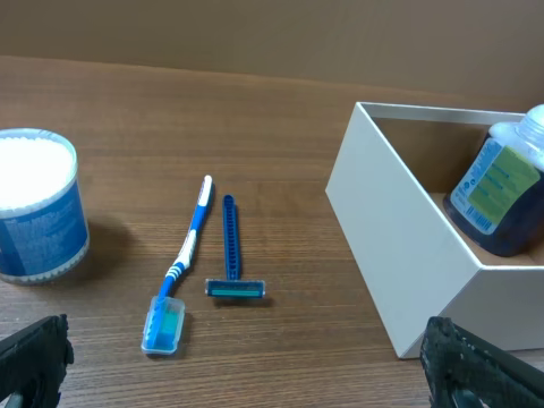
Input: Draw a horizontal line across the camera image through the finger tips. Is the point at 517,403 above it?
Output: No.
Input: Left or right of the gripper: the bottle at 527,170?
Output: For the bottle at 527,170, it's right.
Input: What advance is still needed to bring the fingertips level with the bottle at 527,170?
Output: 21 centimetres ahead.
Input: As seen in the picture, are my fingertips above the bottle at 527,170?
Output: No.
